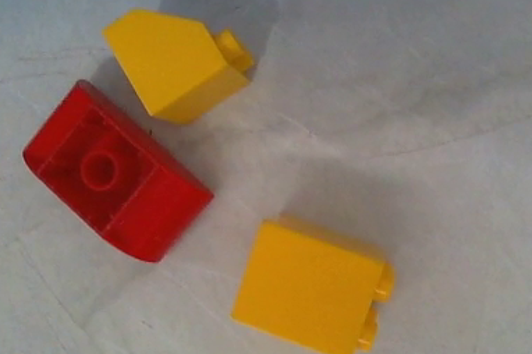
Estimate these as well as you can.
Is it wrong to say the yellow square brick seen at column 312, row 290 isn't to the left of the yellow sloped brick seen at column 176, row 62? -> no
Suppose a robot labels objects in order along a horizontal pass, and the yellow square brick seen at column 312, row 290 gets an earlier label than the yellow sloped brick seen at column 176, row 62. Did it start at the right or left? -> right
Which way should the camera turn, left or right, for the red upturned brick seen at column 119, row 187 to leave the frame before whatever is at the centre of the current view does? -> right
